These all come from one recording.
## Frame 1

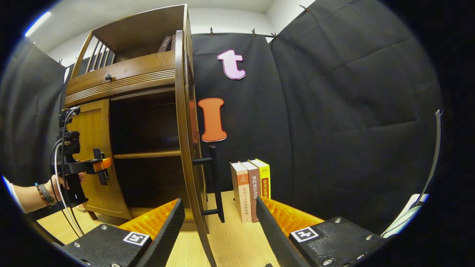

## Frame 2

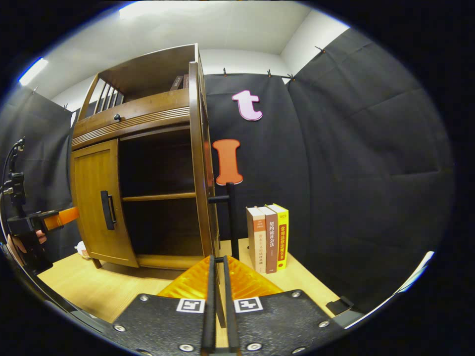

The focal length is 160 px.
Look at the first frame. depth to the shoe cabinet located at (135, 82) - 405 millimeters
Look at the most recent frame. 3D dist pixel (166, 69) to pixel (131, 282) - 1274 millimeters
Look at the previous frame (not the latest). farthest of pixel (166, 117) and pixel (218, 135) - pixel (218, 135)
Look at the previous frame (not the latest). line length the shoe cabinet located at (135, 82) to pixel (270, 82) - 996 millimeters
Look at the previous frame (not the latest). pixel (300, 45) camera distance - 913 millimeters
